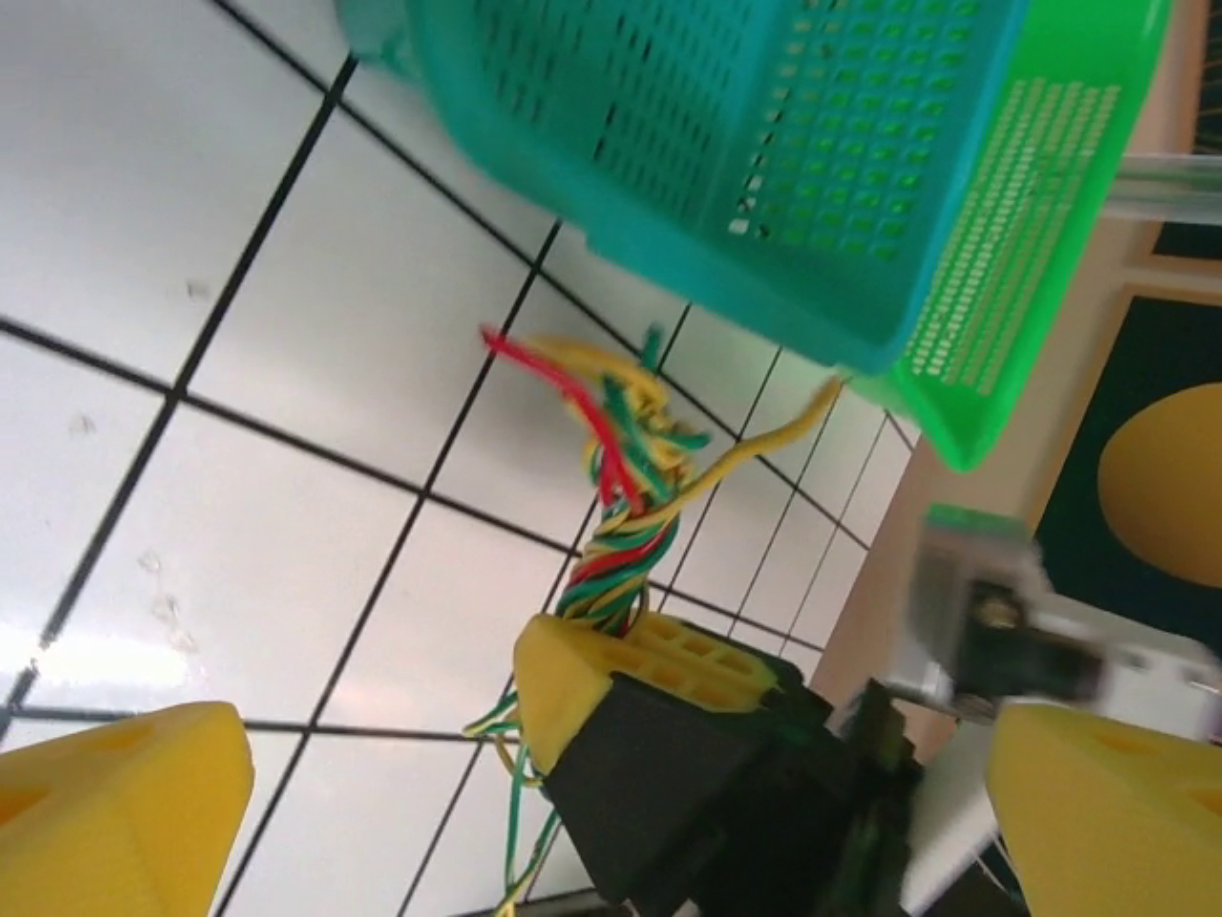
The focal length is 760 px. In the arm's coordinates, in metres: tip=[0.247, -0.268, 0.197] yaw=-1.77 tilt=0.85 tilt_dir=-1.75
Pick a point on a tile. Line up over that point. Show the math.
Tile: pixel (243, 554)
Spot straight below the gripper: (107, 393)
Error right in the picture ≈ 0.024 m
Error up in the picture ≈ -0.063 m
Picture right, in the arm's axes = (cos(yaw), sin(yaw)) = (cos(-1.77), sin(-1.77)) = (-0.198, -0.980)
Picture up, in the arm's axes = (-sin(yaw), cos(yaw)) = (0.980, -0.198)
Move = error right × picture right + error up × picture up = 0.024 × (-0.198, -0.980) + (-0.063) × (0.980, -0.198) = (-0.066, -0.011) m
Goal = tip + move = (0.247, -0.268) + (-0.066, -0.011) = (0.181, -0.279) m
Length of the move = √((-0.066)² + (-0.011)²) = 0.067 m
Lined up before moving (within 0.02 m)? 0.067 ≥ 0.02, so no
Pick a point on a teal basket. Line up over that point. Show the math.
Teal basket: pixel (766, 157)
Spot straight below the gripper: (107, 393)
Error right in the picture ≈ 0.274 m
Error up in the picture ≈ 0.048 m
Picture right, in the arm's axes = (cos(yaw), sin(yaw)) = (cos(-1.77), sin(-1.77)) = (-0.198, -0.980)
Picture up, in the arm's axes = (-sin(yaw), cos(yaw)) = (0.980, -0.198)
Move = error right × picture right + error up × picture up = 0.274 × (-0.198, -0.980) + 0.048 × (0.980, -0.198) = (-0.007, -0.278) m
Goal = tip + move = (0.247, -0.268) + (-0.007, -0.278) = (0.240, -0.546) m
Length of the move = √((-0.007)² + (-0.278)²) = 0.278 m
Lined up before moving (within 0.02 m)? 0.278 ≥ 0.02, so no
